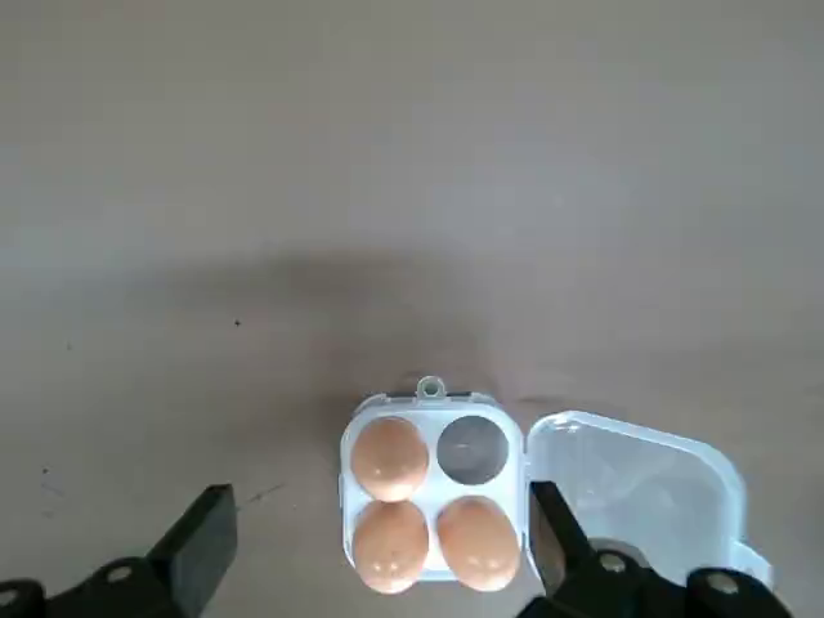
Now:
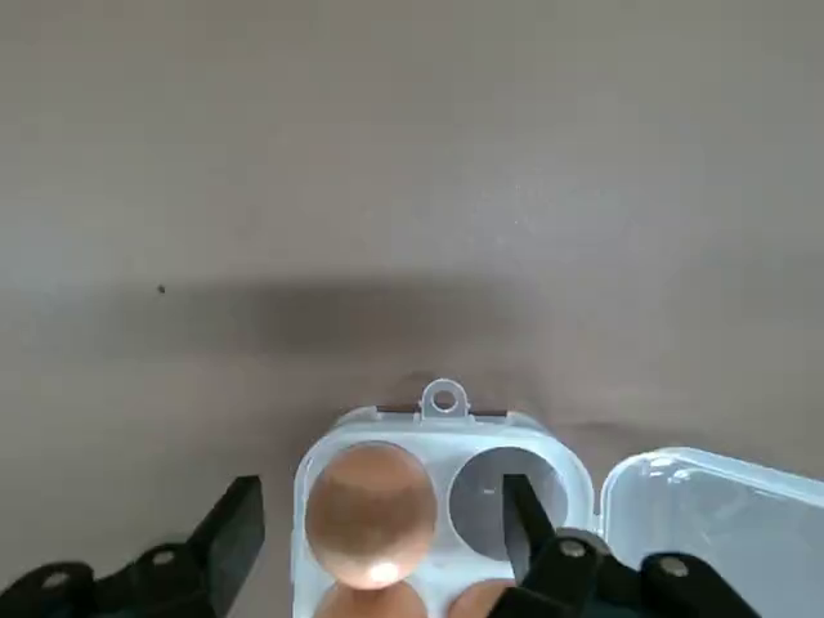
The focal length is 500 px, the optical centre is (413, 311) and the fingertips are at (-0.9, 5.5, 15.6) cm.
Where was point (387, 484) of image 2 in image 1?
[397, 443]
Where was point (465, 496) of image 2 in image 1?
[446, 447]
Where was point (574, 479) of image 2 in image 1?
[512, 434]
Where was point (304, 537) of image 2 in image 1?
[350, 475]
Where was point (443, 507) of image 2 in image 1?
[432, 455]
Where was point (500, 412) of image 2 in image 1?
[466, 393]
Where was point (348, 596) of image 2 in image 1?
[379, 508]
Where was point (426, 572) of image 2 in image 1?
[423, 493]
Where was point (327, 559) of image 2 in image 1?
[366, 486]
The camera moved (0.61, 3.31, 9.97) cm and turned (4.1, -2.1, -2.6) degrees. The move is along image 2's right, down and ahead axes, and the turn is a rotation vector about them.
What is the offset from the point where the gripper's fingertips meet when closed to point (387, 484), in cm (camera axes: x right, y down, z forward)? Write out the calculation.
In image 1: (397, 443)
Lens distortion: small
Without the rotation = (397, 443) rotated by (-4.1, 2.1, 2.6) degrees = (408, 481)
Parallax in x = 408 − 387 = 21 px
Pixels from centre = 408 − 413 = -5 px
Depth = (focal length × move right − pixels from centre × move ahead) / parallax = (500 × 0.61 − (-5) × 9.97) / 21 = (305 − (-49.85)) / 21 = 354.85 / 21 = 16.9 cm
Right of the camera = (x − centre x) × depth / focal length = (387 − 413) × 16.9 / 500 = -0.9 cm
Down from the camera = (y − centre y) × depth / focal length = (484 − 311) × 16.9 / 500 = 5.8 cm
Offset = (right, down, depth) − fingertips = (-0.9, 5.8, 16.9) − (-0.9, 5.5, 15.6) = (0.0, 0.3, 1.3) cm
Would the fingertips close on that exact spot? maybe
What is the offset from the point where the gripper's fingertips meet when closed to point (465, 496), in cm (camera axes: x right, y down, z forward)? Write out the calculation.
In image 1: (446, 447)
Lens distortion: small
Without the rotation = (446, 447) rotated by (-4.1, 2.1, 2.6) degrees = (458, 489)
Parallax in x = 458 − 465 = -7 px, too small to triangulate
Depth by eye ≈ 17.8 cm
Right of the camera = (x − centre x) × depth / focal length = (465 − 413) × 17.8 / 500 = 1.9 cm
Down from the camera = (y − centre y) × depth / focal length = (496 − 311) × 17.8 / 500 = 6.6 cm
Offset = (right, down, depth) − fingertips = (1.9, 6.6, 17.8) − (-0.9, 5.5, 15.6) = (2.8, 1.1, 2.2) cm
Would the fingertips close on that exact spot? no
